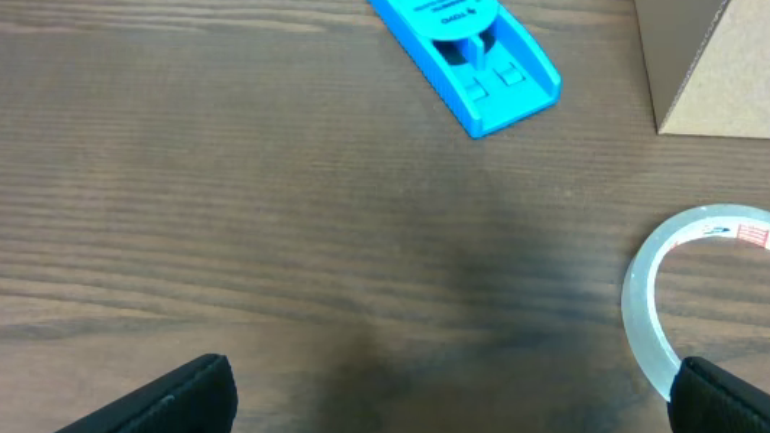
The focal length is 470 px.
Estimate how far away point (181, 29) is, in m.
0.288
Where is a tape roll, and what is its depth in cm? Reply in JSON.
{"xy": [728, 221], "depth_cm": 19.7}
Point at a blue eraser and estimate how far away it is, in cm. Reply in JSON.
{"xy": [481, 61], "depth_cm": 24.3}
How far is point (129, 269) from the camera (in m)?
0.205
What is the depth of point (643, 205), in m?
0.211
